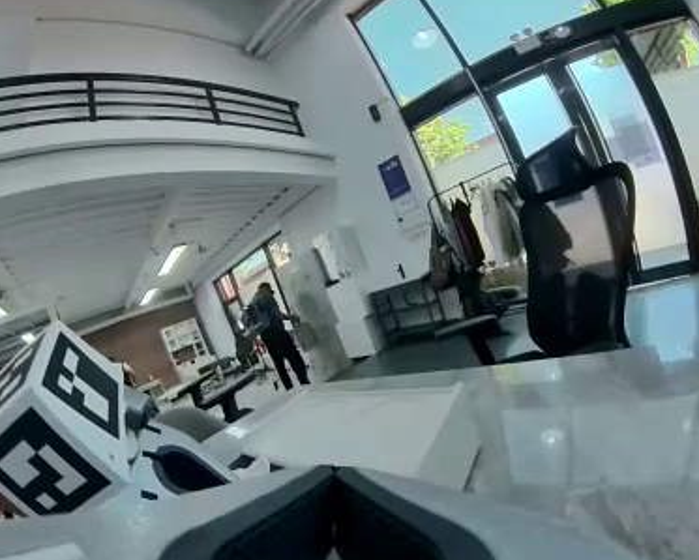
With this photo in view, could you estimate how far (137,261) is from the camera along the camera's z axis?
3816 mm

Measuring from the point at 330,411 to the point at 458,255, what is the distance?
9.202ft

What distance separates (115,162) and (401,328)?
3.364m

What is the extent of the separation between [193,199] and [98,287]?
2644mm

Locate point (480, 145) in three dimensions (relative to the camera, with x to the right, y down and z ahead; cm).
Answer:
(140.6, -149.4, 286.9)

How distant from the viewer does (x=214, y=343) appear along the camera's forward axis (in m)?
5.549

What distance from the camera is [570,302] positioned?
768mm

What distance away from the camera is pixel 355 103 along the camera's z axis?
3.355 meters

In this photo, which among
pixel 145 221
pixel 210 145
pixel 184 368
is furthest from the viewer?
pixel 184 368

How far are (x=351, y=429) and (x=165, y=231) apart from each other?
3827mm

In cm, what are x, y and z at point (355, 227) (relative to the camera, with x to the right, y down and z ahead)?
(7.3, -68.1, 368.2)

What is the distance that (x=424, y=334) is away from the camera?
321.5 cm

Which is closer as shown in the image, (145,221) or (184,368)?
(145,221)

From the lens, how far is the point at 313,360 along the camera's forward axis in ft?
13.196

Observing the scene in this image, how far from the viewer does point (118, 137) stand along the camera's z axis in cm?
177.7

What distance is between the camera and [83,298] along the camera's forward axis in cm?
385.5

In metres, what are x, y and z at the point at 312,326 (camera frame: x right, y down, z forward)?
(-0.535, 0.660, 3.956)

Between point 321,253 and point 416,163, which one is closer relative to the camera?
point 416,163

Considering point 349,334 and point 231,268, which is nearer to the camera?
point 349,334

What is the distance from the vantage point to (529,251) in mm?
963

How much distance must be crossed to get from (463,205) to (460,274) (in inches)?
27.62

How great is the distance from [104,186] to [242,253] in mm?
3419

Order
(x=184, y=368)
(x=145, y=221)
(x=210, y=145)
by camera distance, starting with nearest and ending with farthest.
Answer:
1. (x=210, y=145)
2. (x=145, y=221)
3. (x=184, y=368)
